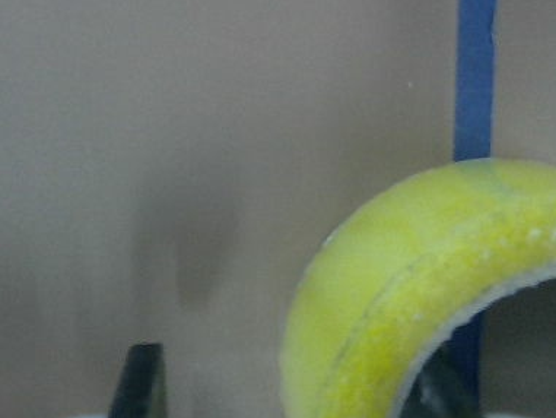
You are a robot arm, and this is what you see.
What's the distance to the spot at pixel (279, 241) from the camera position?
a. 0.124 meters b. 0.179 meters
b
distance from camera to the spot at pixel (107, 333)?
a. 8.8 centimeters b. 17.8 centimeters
b
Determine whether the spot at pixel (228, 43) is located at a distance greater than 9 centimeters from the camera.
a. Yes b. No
a
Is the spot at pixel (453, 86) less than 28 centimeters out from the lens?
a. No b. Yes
b
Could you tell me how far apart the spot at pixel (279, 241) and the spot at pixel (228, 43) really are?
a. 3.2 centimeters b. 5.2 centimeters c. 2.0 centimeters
b
